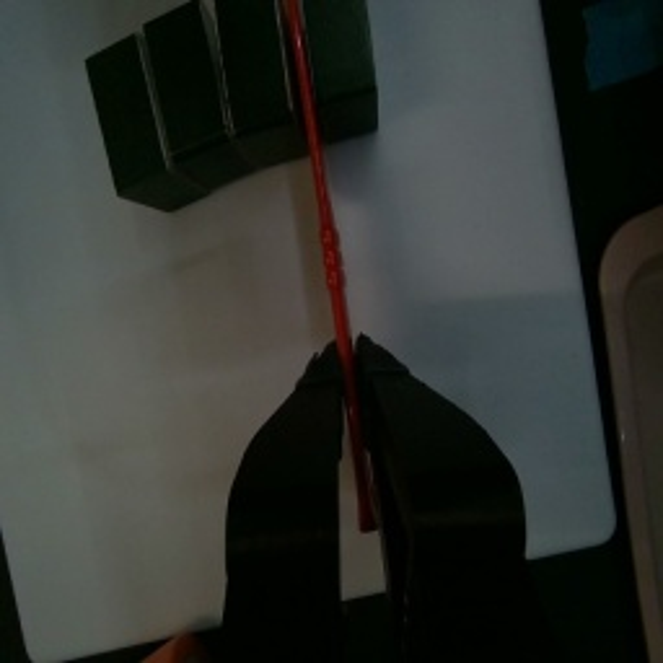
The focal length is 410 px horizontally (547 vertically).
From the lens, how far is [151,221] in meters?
0.17

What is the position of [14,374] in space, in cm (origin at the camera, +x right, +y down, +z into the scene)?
(-14.9, 1.5, 18.6)

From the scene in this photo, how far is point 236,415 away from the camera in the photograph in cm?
17.9

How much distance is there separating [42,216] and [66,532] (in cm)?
11.0

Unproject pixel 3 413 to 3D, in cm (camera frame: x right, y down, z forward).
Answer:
(-15.5, 2.8, 18.8)

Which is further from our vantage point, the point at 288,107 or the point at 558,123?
the point at 558,123

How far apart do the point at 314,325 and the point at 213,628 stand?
0.12 meters

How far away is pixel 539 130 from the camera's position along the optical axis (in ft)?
0.52

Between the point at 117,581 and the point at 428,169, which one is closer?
the point at 428,169

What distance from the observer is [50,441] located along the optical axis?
0.19 metres

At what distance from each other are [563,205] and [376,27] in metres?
0.09

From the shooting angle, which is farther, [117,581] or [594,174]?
[117,581]

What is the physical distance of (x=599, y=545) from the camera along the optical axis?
16.5 centimetres

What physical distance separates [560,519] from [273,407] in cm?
12.6

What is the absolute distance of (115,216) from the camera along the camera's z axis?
0.18 m

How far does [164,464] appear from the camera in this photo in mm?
183

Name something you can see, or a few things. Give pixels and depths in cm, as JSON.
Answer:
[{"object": "roll", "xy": [195, 102], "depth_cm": 12.7}]

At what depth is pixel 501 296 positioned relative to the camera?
163 millimetres
